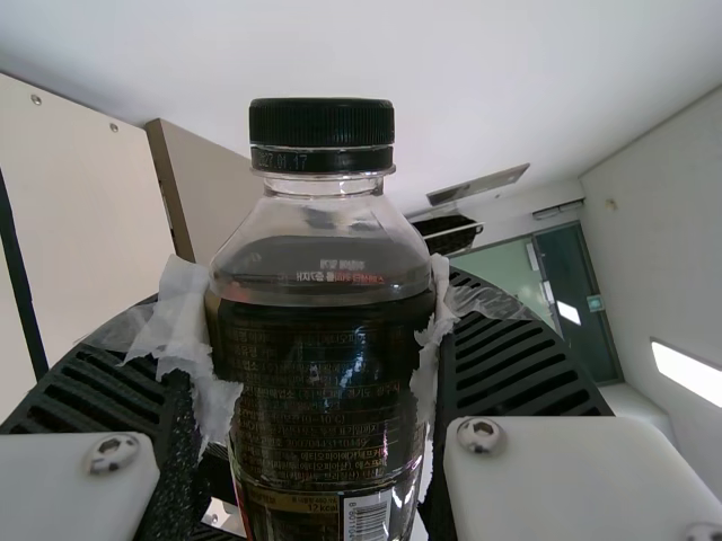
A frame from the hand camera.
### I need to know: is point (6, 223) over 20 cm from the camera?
Yes

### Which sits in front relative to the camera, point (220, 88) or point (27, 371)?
point (27, 371)

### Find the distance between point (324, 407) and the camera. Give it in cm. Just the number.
9.7

